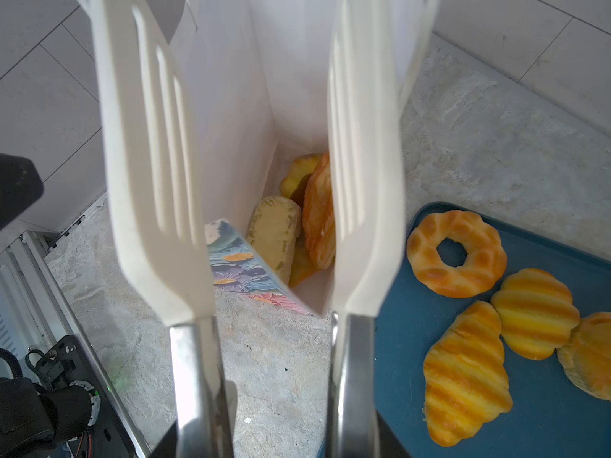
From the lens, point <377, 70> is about 6.9 cm away.
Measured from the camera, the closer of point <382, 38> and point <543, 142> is point <382, 38>.
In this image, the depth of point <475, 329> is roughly 30.4 cm.
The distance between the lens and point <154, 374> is 33.7 cm.
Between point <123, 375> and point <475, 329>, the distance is 46.7 cm.
